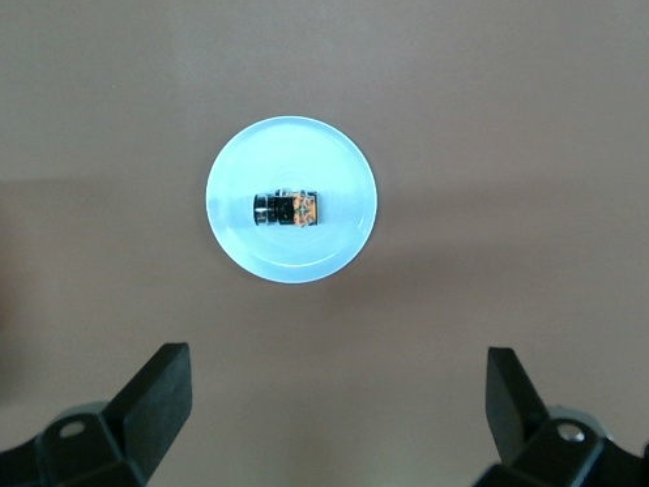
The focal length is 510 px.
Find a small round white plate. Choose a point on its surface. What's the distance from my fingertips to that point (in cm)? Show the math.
Where the fingertips would meet: at (343, 359), depth ≈ 16.4 cm
Small round white plate: at (282, 153), depth ≈ 55.4 cm
Ahead = object depth - fingertip depth = 55.4 - 16.4 = 39.0 cm
Right of the fingertips ≈ -9.2 cm
Down from the fingertips ≈ -8.4 cm
Distance = √(ahead² + right² + down²) = √(39.0² + (-9.2)² + (-8.4)²) = 40.9 cm
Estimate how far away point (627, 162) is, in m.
0.578
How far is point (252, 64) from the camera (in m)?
0.543
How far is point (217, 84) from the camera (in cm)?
54.4
